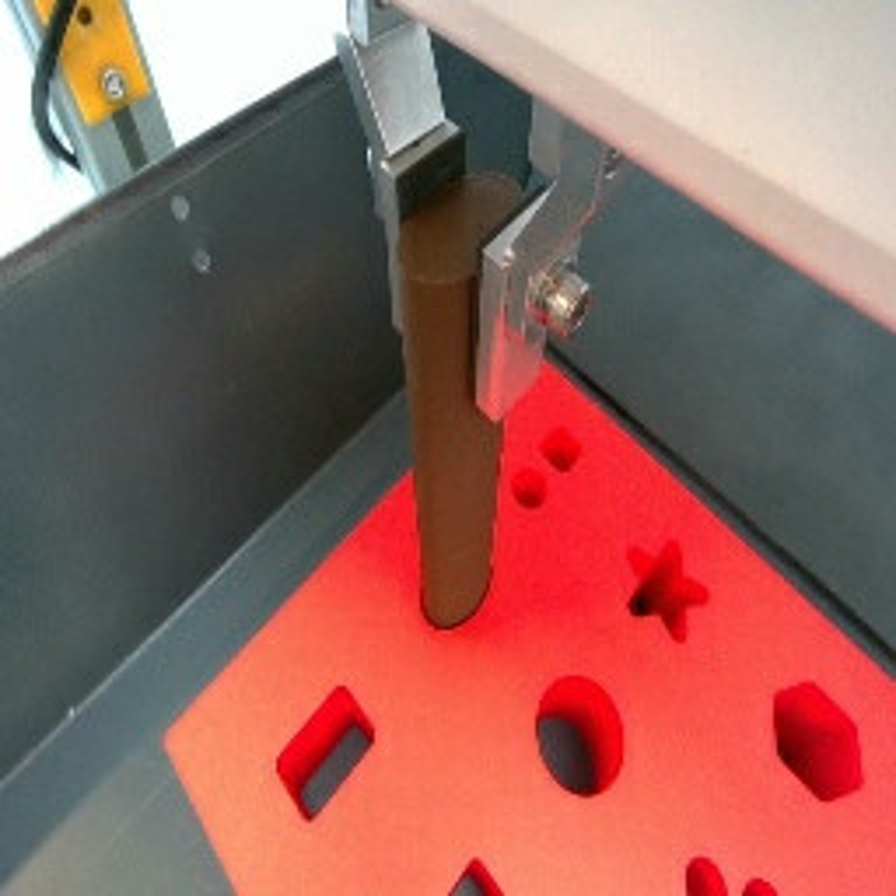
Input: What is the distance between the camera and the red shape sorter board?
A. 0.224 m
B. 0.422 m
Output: A
